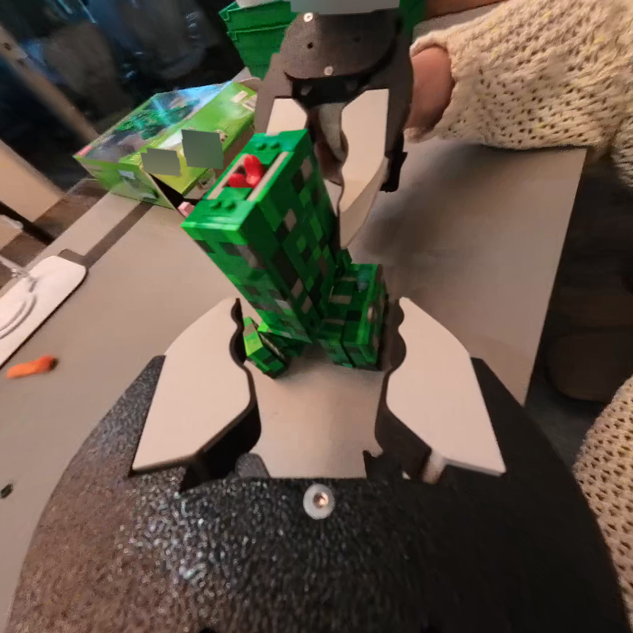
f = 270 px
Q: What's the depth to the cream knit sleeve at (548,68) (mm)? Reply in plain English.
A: The distance from the camera to the cream knit sleeve at (548,68) is 219 mm.
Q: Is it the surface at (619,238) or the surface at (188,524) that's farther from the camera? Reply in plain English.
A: From the camera's viewpoint, the farther of the surface at (619,238) and the surface at (188,524) is the surface at (619,238).
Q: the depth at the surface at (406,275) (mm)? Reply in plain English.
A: In this image, the depth of the surface at (406,275) is roughly 240 mm.
